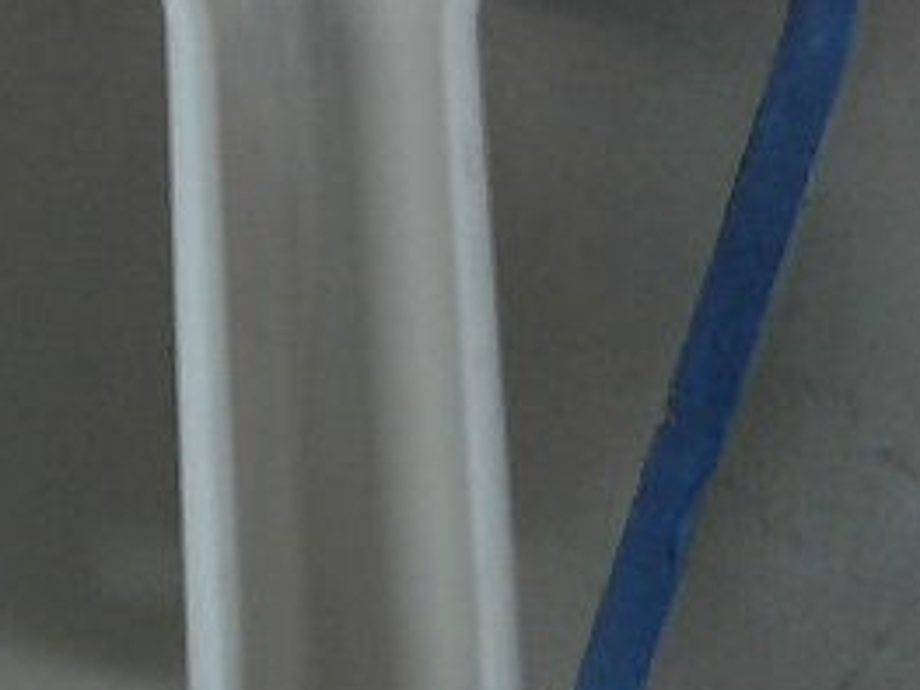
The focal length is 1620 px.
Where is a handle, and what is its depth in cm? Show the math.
Location: (334, 246)
Opposite edges: (187, 494), (505, 484)
Apparent size = sqrt((505 - 187)^2 + (494 - 484)^2) = 318 px
Physical size: about 2.9 cm
Distance from the camera = focal length * physical size / apparent size = 1620 * 2.9 / 318 = 14.8 cm
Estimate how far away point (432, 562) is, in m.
0.148
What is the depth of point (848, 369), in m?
0.237
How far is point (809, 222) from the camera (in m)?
0.235
